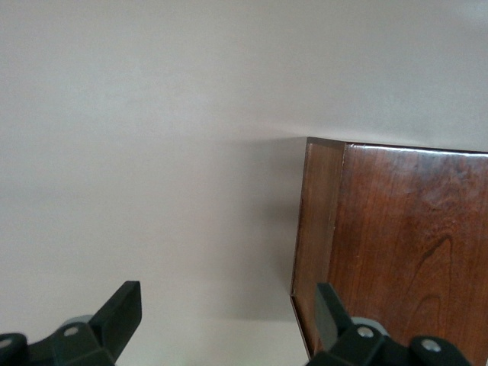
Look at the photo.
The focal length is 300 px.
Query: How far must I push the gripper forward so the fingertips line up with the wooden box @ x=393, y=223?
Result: 23.0cm
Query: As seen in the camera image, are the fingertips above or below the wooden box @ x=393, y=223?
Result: Below
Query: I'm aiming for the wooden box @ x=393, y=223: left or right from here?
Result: Right
